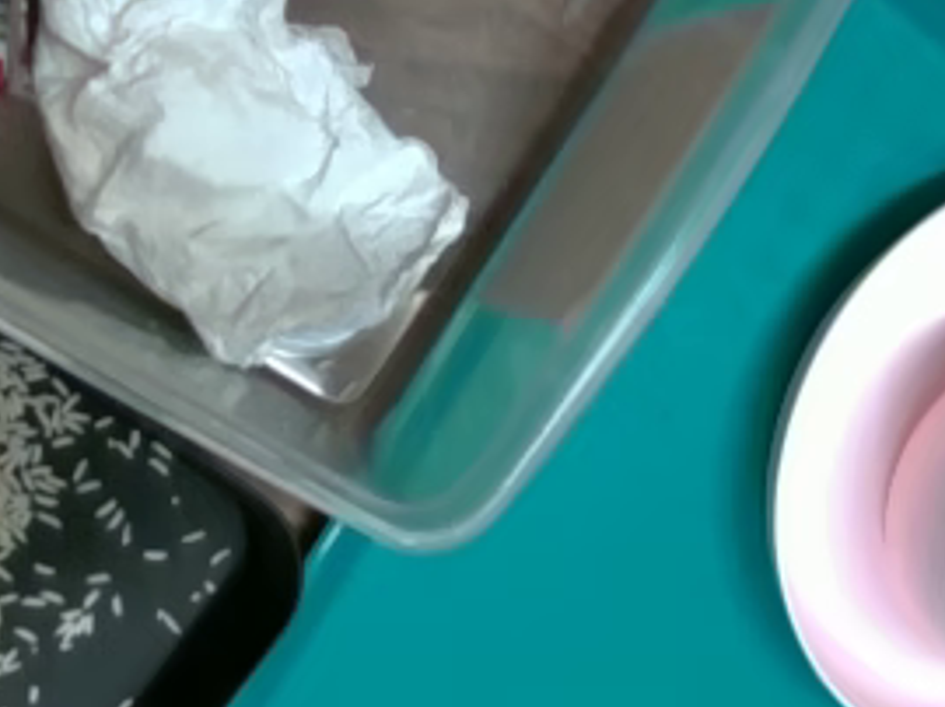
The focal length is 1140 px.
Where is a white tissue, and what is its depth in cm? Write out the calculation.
Position in the image: (281, 215)
Endpoints: (72, 198), (304, 28)
Size in the image = sqrt((304 - 72)^2 + (198 - 28)^2) = 288 px
Real size: about 6.5 cm
Distance = focal length * real size / size in the image = 1140 * 6.5 / 288 = 25.7 cm
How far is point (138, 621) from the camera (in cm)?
32.1
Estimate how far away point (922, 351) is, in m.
0.330
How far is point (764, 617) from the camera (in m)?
0.354
